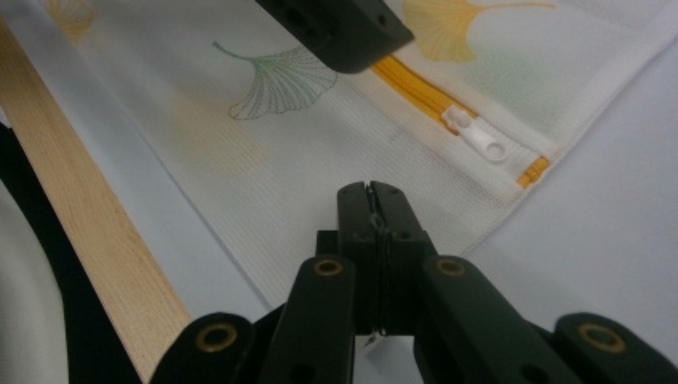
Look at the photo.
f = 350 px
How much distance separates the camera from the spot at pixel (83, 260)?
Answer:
The distance from the camera to the spot at pixel (83, 260) is 0.149m.
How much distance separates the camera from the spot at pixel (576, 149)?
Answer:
The distance from the camera to the spot at pixel (576, 149) is 0.119m.
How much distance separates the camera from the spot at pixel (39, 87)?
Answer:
The distance from the camera to the spot at pixel (39, 87) is 0.188m.
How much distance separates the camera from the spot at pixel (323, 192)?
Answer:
The distance from the camera to the spot at pixel (323, 192) is 0.128m.
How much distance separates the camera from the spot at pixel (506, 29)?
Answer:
The distance from the camera to the spot at pixel (506, 29) is 0.142m.
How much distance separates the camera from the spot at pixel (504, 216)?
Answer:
The distance from the camera to the spot at pixel (504, 216) is 0.114m.
